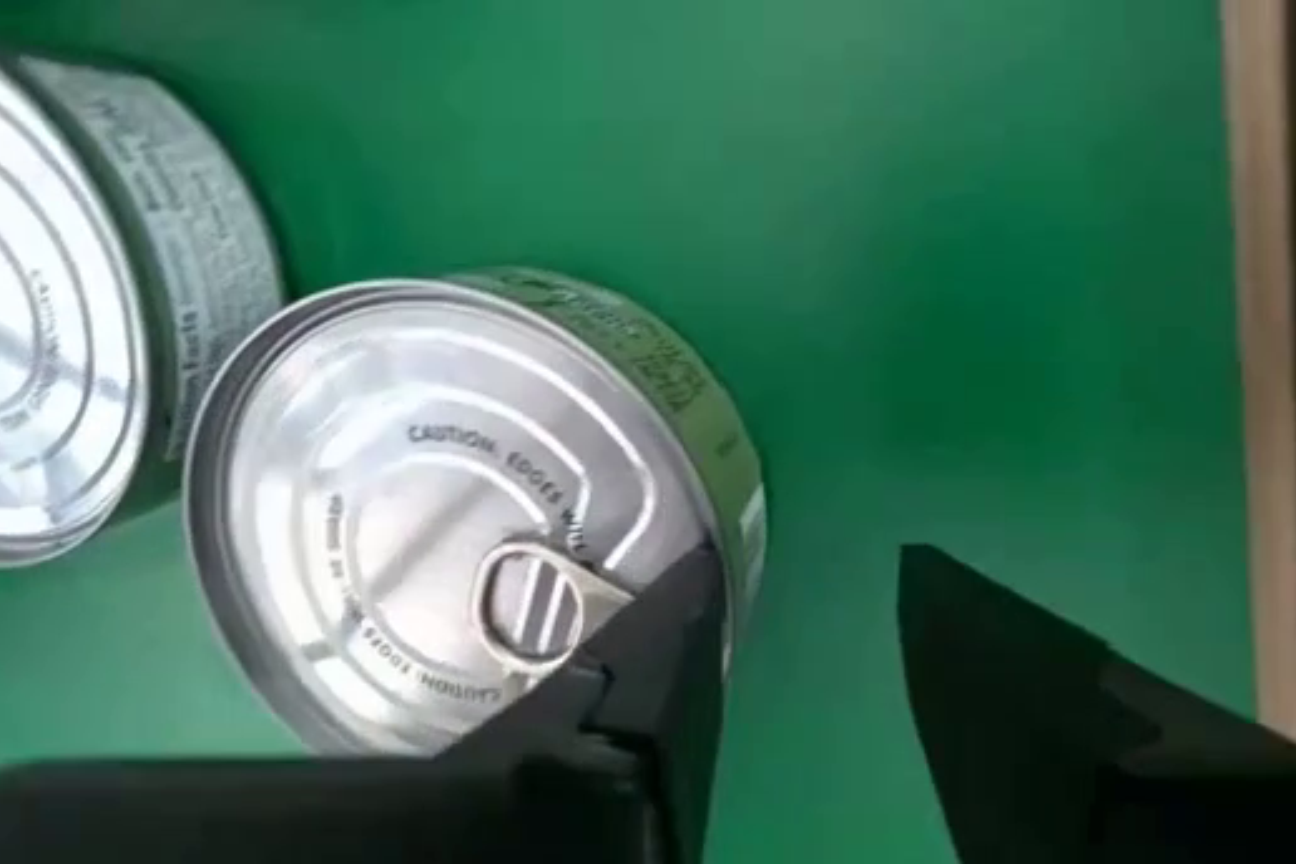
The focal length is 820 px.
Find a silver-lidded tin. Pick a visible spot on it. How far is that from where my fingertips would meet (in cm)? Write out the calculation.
Where the fingertips would meet: at (801, 594), depth ≈ 10.9 cm
Silver-lidded tin: at (468, 450), depth ≈ 10.8 cm
Ahead = object depth - fingertip depth = 10.8 - 10.9 = -0.1 cm
Right of the fingertips ≈ -4.4 cm
Down from the fingertips ≈ -1.9 cm
Total distance = √(ahead² + right² + down²) = √((-0.1)² + (-4.4)² + (-1.9)²) = 4.8 cm
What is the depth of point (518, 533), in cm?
10.8
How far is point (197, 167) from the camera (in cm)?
13.2
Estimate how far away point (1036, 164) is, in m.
0.114
